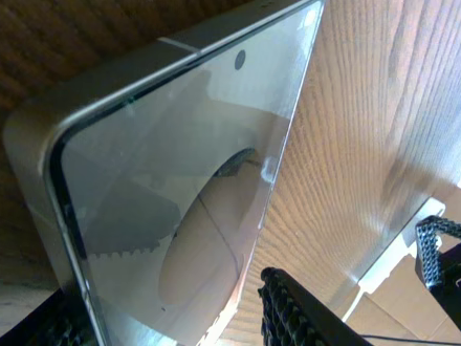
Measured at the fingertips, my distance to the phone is 5.0 cm.
